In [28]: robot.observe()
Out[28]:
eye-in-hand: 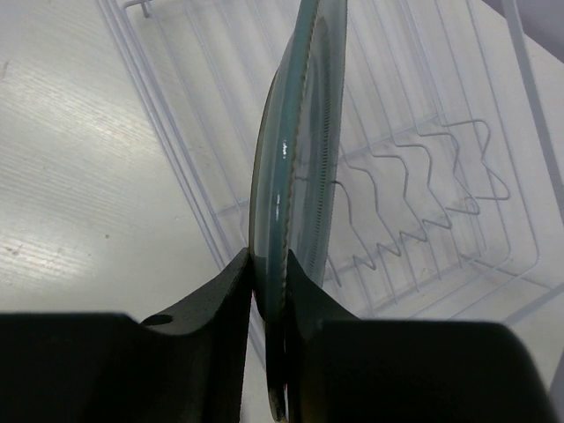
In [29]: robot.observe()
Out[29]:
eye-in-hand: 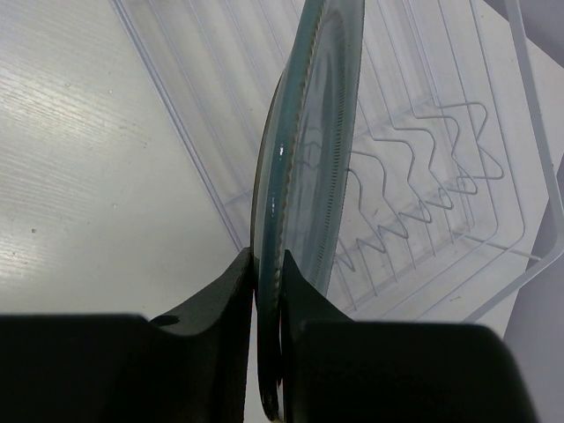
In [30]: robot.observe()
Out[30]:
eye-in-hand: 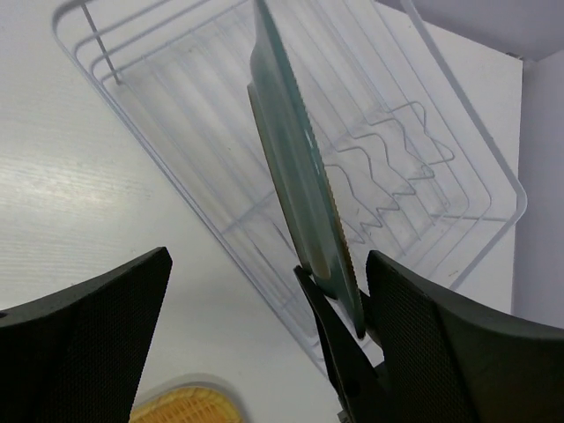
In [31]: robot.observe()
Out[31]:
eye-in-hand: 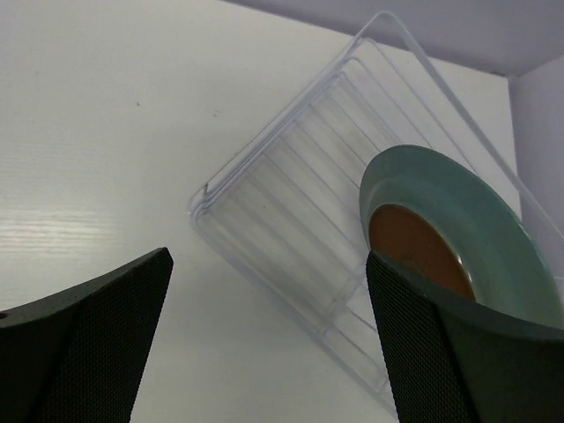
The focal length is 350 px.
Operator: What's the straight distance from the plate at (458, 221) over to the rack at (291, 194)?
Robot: 0.195 metres
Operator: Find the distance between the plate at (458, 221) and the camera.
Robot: 0.254 metres
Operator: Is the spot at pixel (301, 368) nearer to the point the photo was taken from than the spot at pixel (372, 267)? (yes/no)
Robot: no
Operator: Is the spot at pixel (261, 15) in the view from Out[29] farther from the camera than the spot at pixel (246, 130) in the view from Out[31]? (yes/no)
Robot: no
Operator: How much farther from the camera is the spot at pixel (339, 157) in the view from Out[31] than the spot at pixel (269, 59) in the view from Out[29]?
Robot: 0.109 metres
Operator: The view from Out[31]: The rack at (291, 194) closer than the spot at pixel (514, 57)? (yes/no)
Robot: yes
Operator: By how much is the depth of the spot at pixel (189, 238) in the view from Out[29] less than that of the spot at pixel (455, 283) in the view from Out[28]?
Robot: 0.093 metres
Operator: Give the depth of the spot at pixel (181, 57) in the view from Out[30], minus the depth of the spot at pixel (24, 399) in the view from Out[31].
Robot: 0.312 metres
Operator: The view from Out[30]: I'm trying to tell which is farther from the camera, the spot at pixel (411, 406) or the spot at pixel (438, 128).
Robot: the spot at pixel (438, 128)
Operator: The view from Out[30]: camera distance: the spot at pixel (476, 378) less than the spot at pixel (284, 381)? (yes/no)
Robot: yes
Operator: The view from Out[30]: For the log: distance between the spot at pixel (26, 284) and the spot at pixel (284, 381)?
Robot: 0.283 metres
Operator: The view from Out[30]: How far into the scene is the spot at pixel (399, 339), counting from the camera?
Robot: 0.110 metres
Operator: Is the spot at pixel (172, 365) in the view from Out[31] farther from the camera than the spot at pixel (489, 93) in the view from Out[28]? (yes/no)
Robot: no
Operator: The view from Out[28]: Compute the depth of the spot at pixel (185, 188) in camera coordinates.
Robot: 0.324 metres
